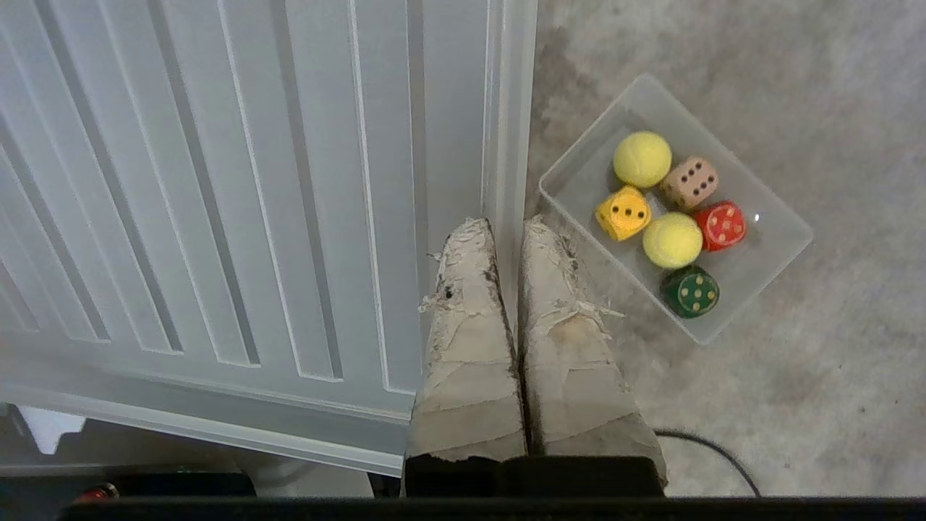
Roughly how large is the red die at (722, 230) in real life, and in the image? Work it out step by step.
Physical size ≈ 5.1 cm
Endpoints: (713, 204), (729, 247)
Apparent size = sqrt((729 - 713)^2 + (247 - 204)^2) = 46 px
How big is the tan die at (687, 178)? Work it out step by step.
Physical size ≈ 4.9 cm
Endpoints: (677, 166), (705, 199)
Apparent size = sqrt((705 - 677)^2 + (199 - 166)^2) = 43 px
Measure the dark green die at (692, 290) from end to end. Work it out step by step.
Physical size ≈ 6.2 cm
Endpoints: (663, 303), (716, 281)
Apparent size = sqrt((716 - 663)^2 + (303 - 281)^2) = 57 px
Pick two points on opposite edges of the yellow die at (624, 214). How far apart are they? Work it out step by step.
Physical size ≈ 5.2 cm
Endpoints: (611, 196), (637, 233)
Apparent size = sqrt((637 - 611)^2 + (233 - 196)^2) = 45 px
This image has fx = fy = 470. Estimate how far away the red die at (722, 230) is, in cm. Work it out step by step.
Depth = focal length * physical size / apparent size = 470 * 5.1 / 46 = 52.1 cm
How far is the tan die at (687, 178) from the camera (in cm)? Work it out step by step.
Depth = focal length * physical size / apparent size = 470 * 4.9 / 43 = 53.6 cm
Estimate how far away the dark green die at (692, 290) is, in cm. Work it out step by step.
Depth = focal length * physical size / apparent size = 470 * 6.2 / 57 = 51.1 cm
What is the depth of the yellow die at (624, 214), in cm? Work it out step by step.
Depth = focal length * physical size / apparent size = 470 * 5.2 / 45 = 54.3 cm
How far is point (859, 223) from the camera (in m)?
0.569
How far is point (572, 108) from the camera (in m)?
0.578
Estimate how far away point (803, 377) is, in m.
0.576
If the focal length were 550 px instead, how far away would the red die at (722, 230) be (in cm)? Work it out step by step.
Depth = focal length * physical size / apparent size = 550 * 5.1 / 46 = 61.0 cm
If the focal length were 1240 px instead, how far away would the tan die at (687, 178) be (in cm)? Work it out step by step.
Depth = focal length * physical size / apparent size = 1240 * 4.9 / 43 = 141.3 cm
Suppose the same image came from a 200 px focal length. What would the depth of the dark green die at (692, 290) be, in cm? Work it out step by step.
Depth = focal length * physical size / apparent size = 200 * 6.2 / 57 = 21.8 cm
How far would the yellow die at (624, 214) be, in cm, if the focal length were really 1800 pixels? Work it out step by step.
Depth = focal length * physical size / apparent size = 1800 * 5.2 / 45 = 208.0 cm
